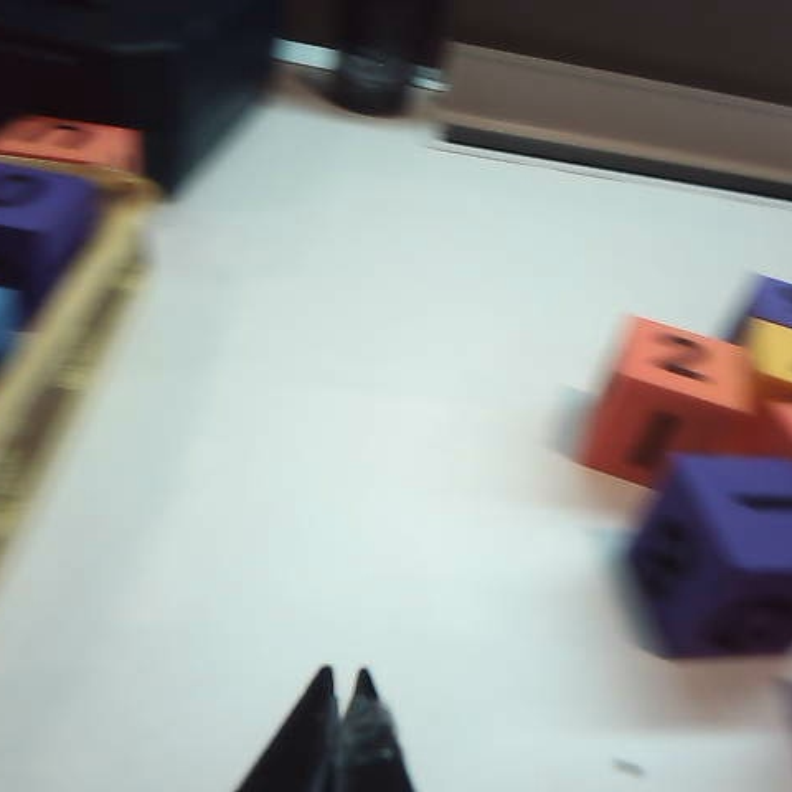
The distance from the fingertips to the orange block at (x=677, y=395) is twenty-three centimetres.
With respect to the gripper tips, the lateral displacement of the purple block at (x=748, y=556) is eleven centimetres right.
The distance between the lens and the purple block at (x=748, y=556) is twenty-three centimetres.
